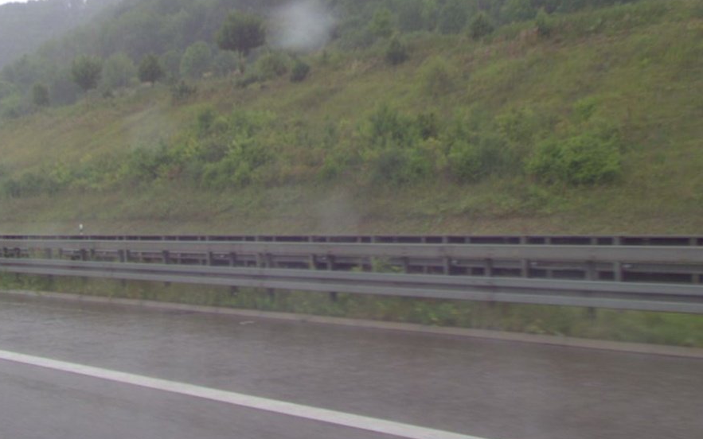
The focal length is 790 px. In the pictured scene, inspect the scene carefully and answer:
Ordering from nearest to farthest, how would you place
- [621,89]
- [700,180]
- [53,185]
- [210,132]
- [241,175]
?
[700,180] → [621,89] → [241,175] → [210,132] → [53,185]

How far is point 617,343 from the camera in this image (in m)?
9.76

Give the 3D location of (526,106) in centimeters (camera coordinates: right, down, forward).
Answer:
(971, -623, 4629)

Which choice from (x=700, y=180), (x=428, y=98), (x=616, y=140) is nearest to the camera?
(x=700, y=180)

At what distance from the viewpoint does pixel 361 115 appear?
2194 inches

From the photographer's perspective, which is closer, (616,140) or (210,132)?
(616,140)

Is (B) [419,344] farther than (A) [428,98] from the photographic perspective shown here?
No

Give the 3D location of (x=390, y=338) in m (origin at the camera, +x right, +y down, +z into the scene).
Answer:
(0.53, 1.67, 11.60)

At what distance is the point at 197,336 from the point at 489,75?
4214 centimetres

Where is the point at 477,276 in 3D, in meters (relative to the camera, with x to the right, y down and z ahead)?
(1.62, 0.73, 10.76)

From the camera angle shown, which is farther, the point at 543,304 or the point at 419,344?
the point at 419,344

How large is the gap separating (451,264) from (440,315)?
6.34ft

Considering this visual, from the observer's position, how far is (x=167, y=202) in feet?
166

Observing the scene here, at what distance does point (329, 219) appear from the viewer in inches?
1618

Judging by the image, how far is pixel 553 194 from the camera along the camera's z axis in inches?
1373

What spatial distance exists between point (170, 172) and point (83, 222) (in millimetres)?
6918

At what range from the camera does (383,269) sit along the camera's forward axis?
12442 millimetres

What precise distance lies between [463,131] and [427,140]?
3825mm

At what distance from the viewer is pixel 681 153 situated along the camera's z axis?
3503 cm

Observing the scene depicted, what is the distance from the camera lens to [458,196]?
125 feet

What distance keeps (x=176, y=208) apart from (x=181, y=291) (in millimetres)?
35962

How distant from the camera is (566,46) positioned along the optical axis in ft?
177

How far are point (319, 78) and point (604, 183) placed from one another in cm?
3838
